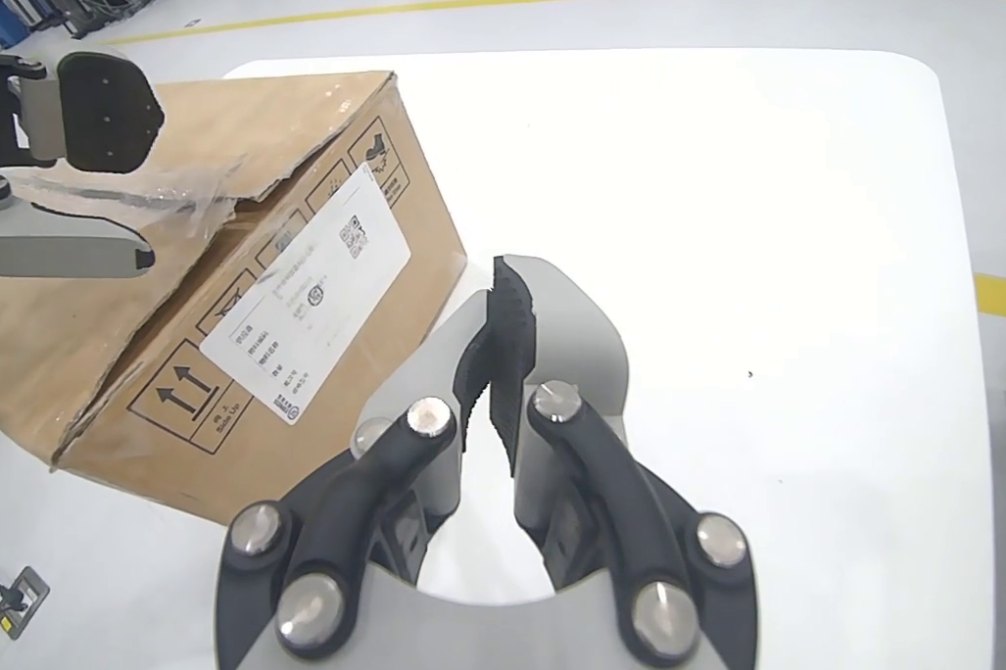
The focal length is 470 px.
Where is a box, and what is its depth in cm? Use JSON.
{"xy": [84, 343], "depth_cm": 18.2}
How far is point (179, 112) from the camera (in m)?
0.31
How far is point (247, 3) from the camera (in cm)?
333.7
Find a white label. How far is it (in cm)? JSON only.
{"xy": [305, 283], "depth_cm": 23.5}
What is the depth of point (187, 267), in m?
0.19
